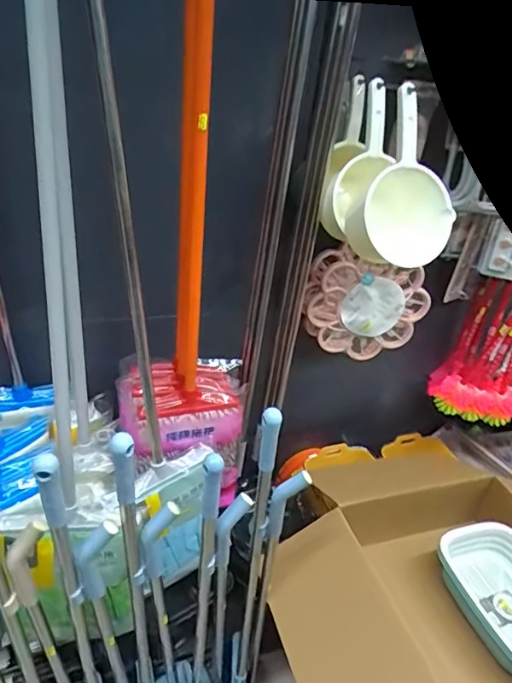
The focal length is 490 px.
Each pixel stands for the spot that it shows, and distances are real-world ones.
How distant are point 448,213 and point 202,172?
40.9cm

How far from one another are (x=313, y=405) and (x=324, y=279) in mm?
518

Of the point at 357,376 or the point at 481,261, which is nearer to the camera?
the point at 481,261

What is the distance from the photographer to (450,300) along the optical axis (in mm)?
1298

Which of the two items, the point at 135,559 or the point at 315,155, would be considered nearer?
the point at 135,559

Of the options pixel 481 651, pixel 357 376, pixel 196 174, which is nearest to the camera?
pixel 196 174

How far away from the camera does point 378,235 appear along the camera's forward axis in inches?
31.12

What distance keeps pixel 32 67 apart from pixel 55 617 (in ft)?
2.826

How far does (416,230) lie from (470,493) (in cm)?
72.0

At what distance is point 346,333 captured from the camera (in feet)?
3.806

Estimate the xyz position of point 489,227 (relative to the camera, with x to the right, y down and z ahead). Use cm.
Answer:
(56.4, -27.5, 119.2)

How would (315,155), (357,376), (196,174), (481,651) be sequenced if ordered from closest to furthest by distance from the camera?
1. (196,174)
2. (315,155)
3. (481,651)
4. (357,376)

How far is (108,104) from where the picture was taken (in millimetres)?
647

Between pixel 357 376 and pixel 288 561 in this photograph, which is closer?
pixel 288 561

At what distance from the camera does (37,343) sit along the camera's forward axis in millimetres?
1240

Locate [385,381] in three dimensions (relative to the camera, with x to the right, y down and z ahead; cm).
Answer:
(39.8, 12.2, 151.7)

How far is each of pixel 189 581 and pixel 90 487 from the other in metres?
0.339

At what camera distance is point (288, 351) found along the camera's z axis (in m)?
1.093

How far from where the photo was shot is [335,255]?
3.676 feet

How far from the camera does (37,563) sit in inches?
32.88

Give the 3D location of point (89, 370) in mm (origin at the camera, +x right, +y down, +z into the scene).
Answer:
(-370, 65, 1094)

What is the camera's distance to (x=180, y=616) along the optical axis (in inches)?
44.09

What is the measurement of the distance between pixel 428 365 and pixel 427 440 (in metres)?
0.229
